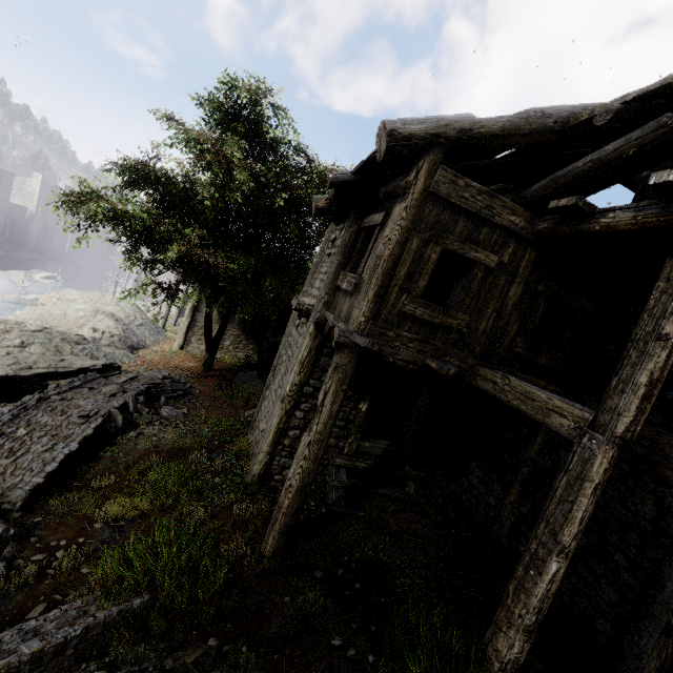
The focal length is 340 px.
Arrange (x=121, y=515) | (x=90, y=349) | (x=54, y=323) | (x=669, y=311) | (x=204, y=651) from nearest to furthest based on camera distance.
(x=669, y=311) < (x=204, y=651) < (x=121, y=515) < (x=90, y=349) < (x=54, y=323)

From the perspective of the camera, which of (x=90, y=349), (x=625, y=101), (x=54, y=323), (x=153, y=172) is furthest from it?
(x=54, y=323)

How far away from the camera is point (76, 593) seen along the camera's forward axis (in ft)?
15.4

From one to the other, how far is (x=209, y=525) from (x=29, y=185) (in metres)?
74.9

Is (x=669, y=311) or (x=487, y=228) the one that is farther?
(x=487, y=228)

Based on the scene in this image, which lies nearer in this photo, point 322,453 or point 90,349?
point 322,453

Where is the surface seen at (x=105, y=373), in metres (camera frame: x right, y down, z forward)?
(-9.39, 1.52, 13.69)

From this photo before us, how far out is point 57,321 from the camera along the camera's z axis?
17875 mm

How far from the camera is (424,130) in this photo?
5.02m

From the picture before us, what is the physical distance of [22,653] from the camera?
360 cm

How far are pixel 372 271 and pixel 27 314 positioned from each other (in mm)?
21187

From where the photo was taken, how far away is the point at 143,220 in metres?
11.3

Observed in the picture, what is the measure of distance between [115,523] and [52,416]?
4317 millimetres

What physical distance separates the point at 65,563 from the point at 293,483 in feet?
11.6

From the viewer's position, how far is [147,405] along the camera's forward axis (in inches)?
440

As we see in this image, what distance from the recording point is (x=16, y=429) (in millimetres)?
7762

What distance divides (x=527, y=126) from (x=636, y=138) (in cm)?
148

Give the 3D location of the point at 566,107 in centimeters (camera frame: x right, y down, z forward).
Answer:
(376, -374, 551)

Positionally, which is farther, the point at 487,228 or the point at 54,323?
the point at 54,323

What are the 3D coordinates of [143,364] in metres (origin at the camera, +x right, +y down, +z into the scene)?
(-9.87, 1.43, 17.22)

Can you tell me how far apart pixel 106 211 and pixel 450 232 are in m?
11.5

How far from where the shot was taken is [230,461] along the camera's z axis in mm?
9062

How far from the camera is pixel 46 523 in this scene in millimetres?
5996
